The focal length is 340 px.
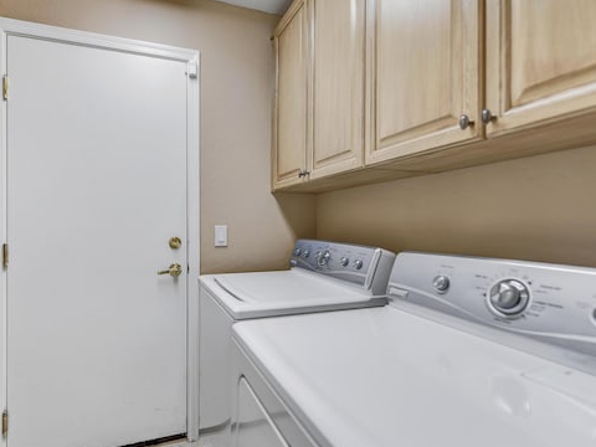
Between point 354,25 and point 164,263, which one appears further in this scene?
point 164,263

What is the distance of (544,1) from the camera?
2.40 ft

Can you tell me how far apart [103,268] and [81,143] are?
66cm

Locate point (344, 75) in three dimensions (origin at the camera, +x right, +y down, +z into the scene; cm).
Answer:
(17, -58, 135)

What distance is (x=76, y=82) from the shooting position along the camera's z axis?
5.28 ft

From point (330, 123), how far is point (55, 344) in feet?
5.62

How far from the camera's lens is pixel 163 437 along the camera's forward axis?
1.78 metres

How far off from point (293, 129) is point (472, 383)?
1.40 meters

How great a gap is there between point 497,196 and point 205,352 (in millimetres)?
1340

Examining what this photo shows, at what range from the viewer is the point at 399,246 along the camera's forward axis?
1.57 meters

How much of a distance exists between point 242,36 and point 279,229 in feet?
3.91

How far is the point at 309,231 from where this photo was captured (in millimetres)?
2230

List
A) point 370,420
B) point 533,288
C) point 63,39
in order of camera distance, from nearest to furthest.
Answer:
point 370,420 < point 533,288 < point 63,39

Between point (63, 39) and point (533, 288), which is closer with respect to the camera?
point (533, 288)

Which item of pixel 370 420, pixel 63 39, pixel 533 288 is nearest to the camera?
pixel 370 420

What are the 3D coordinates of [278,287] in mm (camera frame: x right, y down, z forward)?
(-94, 283, 1490)

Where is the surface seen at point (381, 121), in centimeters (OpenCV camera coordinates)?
(27, -35, 117)

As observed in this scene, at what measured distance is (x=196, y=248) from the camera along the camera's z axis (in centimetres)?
188

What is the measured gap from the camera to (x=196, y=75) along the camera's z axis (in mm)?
1876

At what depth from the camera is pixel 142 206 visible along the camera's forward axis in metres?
1.76

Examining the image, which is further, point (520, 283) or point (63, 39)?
point (63, 39)

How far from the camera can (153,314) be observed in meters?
1.78

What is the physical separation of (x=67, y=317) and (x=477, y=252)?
187 centimetres
